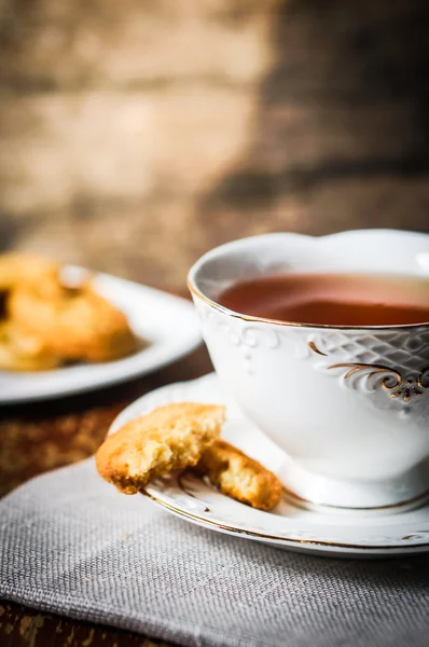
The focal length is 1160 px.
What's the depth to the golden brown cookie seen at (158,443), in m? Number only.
0.361
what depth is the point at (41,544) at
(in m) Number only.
0.358
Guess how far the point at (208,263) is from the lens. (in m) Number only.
0.402
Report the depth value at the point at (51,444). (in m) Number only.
0.437
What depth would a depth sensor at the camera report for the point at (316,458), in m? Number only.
0.371
